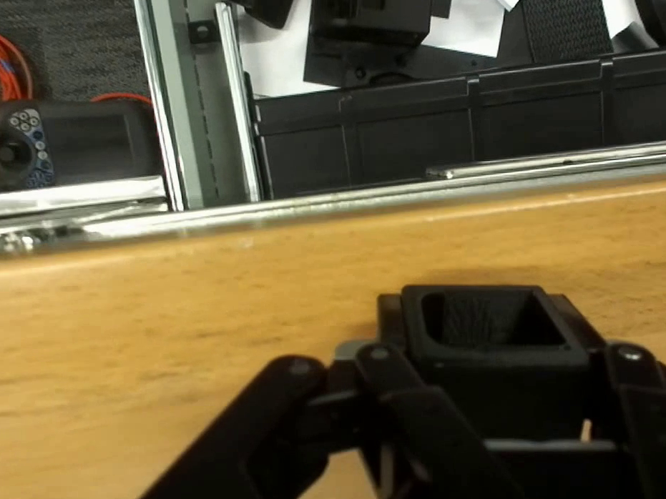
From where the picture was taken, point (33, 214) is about 43.1 cm away.
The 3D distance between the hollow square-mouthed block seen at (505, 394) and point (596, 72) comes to 32.3 cm.
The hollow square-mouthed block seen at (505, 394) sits 12.5 cm from the camera.
